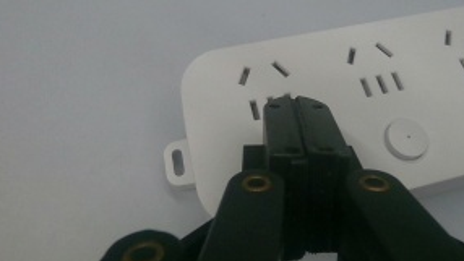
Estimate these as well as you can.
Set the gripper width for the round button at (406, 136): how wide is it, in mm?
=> About 15 millimetres.
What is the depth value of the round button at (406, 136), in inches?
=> Somewhere near 4.7 inches.
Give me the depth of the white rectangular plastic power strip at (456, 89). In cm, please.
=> 13.0 centimetres.
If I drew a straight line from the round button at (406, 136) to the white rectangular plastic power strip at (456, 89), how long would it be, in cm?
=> About 3.0 centimetres.
